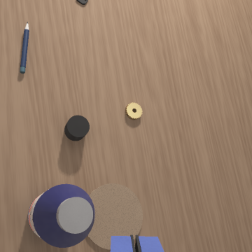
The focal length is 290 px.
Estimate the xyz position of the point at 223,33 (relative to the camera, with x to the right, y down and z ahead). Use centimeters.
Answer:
(21.1, -20.2, 63.2)

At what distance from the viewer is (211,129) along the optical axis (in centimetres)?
54.7

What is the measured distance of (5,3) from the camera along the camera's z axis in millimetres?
468

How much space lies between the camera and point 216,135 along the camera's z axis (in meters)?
0.547

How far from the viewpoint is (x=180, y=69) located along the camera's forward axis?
0.561 metres

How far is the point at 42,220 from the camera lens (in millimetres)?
269

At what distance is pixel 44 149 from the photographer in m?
0.424

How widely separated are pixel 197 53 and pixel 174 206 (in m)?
0.310

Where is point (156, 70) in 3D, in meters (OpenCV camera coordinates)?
(0.058, -0.103, 0.540)

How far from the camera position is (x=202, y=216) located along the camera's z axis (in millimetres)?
488

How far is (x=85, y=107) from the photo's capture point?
46.7 cm

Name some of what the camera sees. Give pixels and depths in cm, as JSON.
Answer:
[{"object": "bottle", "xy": [67, 216], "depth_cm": 24.0}, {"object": "pen", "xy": [24, 50], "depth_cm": 44.8}, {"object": "coaster", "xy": [115, 213], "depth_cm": 43.1}, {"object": "gear", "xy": [131, 113], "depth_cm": 48.6}, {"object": "cap", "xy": [76, 128], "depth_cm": 42.5}]
